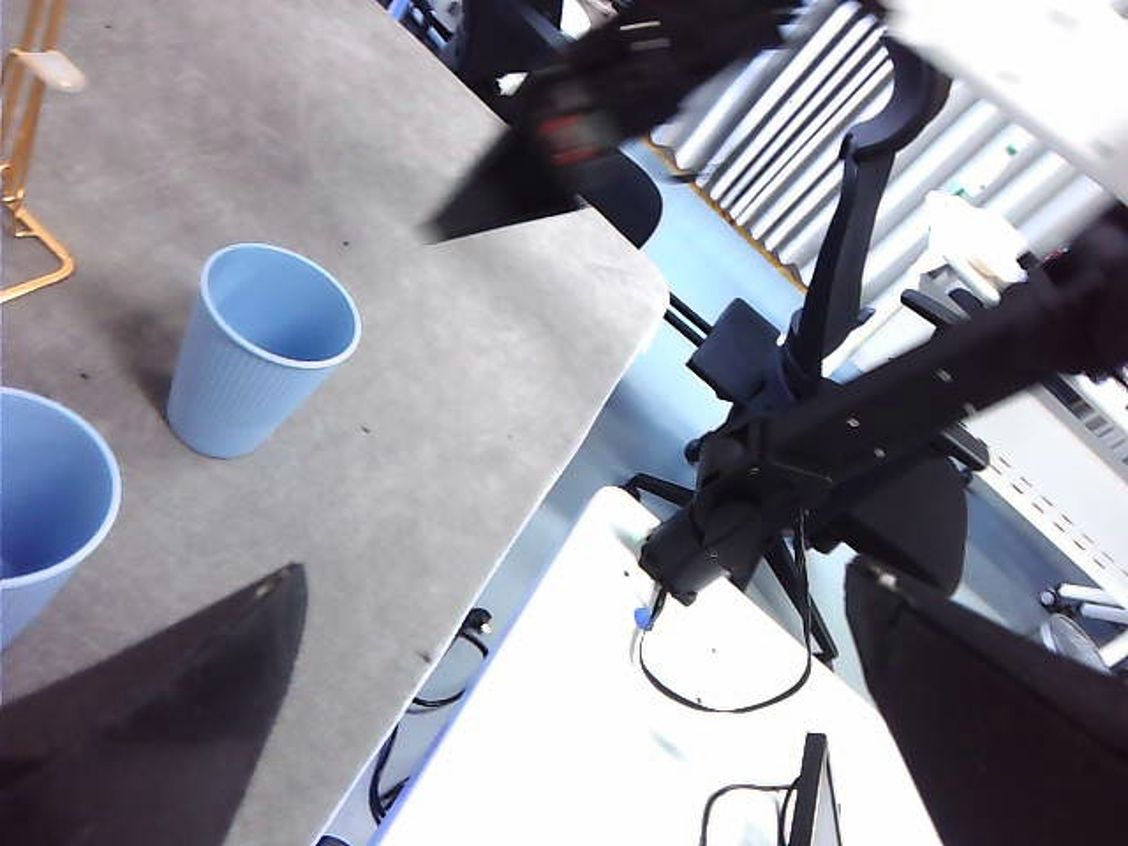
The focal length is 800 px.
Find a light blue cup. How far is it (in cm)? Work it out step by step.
Pixel: (275, 325)
Edge pixels: (168, 418), (320, 266)
Size in pixels = √((320 - 168)² + (418 - 266)²) = 215 px
Real size ≈ 12.1 cm
Distance = focal length × real size / size in pixels = 800 × 12.1 / 215 = 45.0 cm
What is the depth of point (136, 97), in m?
0.607
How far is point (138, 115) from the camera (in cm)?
59.7
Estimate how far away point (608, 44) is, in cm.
38.5
